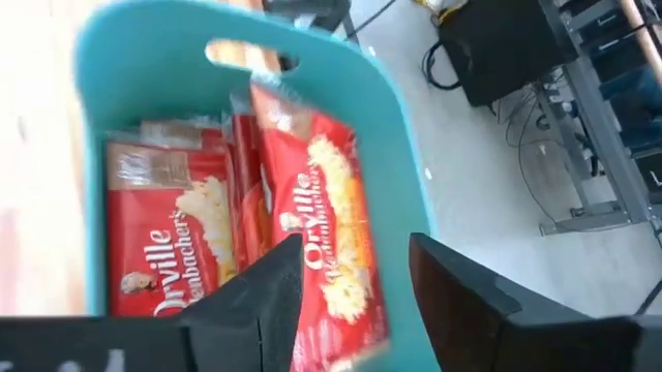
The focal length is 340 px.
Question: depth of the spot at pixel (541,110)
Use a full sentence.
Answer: The distance from the camera to the spot at pixel (541,110) is 2.29 metres.

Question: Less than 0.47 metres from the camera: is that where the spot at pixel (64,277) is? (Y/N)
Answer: Y

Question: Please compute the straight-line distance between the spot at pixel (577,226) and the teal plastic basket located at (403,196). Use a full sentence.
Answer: The segment joining the spot at pixel (577,226) and the teal plastic basket located at (403,196) has a length of 2.39 metres.

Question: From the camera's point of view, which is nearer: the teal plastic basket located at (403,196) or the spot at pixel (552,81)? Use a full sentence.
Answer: Between the teal plastic basket located at (403,196) and the spot at pixel (552,81), the lens is nearest to the teal plastic basket located at (403,196).

